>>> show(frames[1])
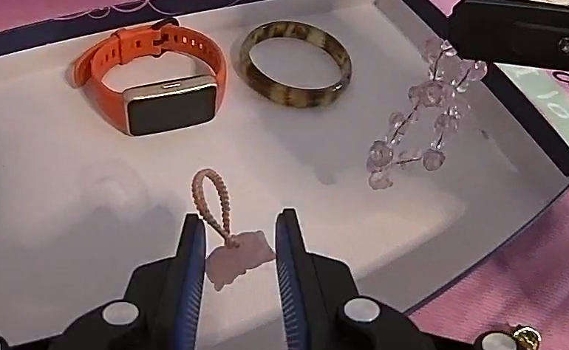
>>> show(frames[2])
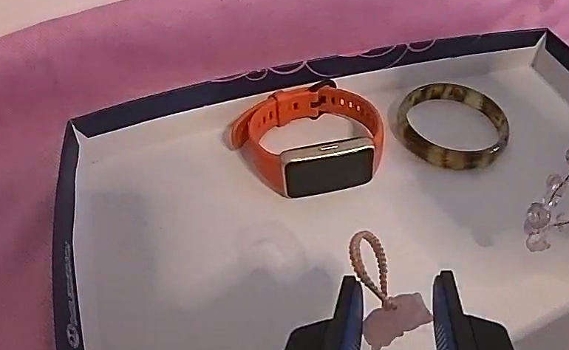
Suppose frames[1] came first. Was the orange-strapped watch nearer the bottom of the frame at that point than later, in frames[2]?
no
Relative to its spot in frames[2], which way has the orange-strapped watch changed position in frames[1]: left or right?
left
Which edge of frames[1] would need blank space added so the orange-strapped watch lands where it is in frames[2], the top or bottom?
top
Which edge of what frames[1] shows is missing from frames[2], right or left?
right
